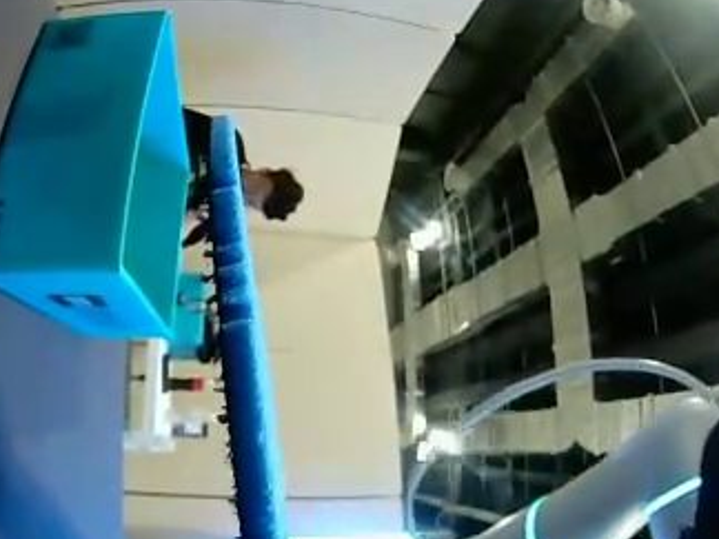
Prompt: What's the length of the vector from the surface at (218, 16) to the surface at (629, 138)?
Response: approximately 3.72 m

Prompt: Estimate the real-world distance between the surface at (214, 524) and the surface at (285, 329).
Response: approximately 1.12 m

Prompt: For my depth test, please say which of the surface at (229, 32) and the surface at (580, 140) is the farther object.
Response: the surface at (580, 140)

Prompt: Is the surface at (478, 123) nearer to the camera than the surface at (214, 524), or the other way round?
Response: the surface at (214, 524)

